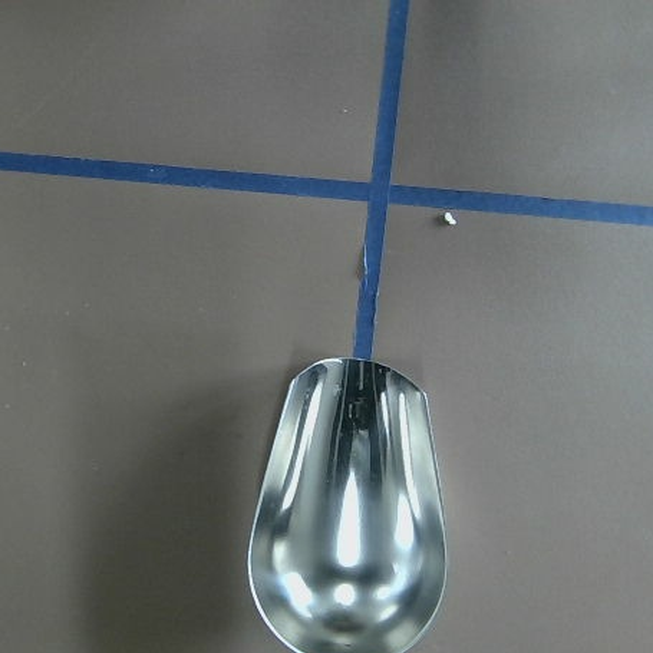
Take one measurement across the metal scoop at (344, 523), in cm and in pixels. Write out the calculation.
True size ≈ 9.5 cm
Endpoints: (254, 523), (442, 523)
Size in pixels = 442 - 254 = 188 px
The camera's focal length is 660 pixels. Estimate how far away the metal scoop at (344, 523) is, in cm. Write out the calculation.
Distance = focal length · true size / size in pixels = 660 · 9.5 / 188 = 33.4 cm
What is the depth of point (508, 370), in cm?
35.5
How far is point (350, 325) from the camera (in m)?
0.358
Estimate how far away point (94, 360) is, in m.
0.367
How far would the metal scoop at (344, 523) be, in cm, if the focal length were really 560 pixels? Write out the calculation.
Distance = focal length · true size / size in pixels = 560 · 9.5 / 188 = 28.3 cm
